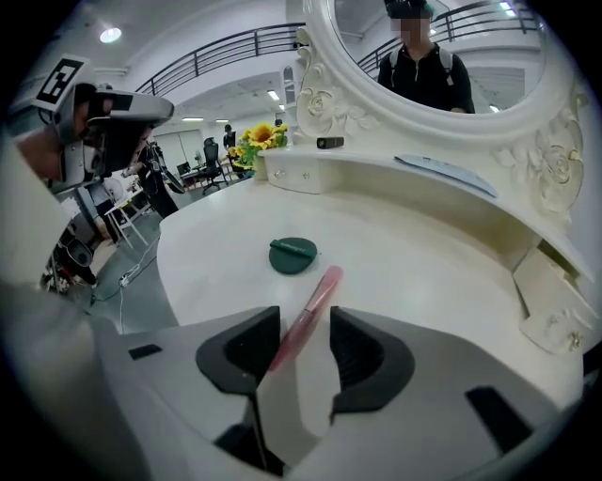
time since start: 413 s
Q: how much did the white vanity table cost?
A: i can't tell the price of the vanity from a photo.
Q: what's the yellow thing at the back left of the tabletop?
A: it looks like a bunch of sunflowers.
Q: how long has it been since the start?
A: it's been 413 seconds since the start.
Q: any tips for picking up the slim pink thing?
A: grip it gently around the middle
Q: Depth of the spot at pixel (415, 253) from the viewer?
A: 158 millimetres
Q: Tell me the distance between the spot at pixel (415, 253) and the pink stick at pixel (319, 289).
A: 135 millimetres
